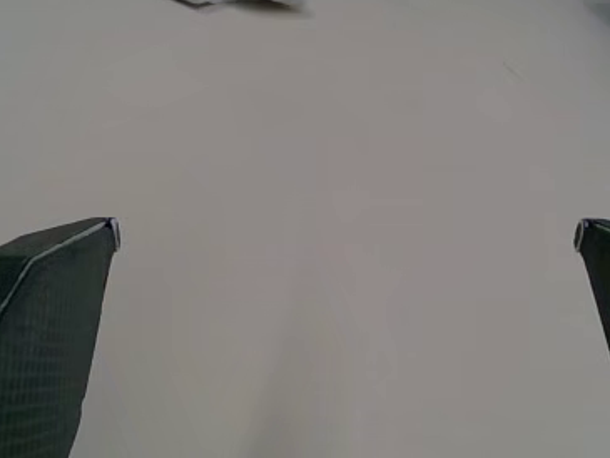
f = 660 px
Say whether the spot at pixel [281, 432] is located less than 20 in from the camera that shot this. yep
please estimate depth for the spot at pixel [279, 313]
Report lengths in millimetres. around 218 mm
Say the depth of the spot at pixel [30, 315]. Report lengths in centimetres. around 7.2 cm
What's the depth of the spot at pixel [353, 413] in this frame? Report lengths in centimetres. around 19.4 cm
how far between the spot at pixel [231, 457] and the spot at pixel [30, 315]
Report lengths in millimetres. around 114 mm
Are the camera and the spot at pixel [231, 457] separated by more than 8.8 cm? yep
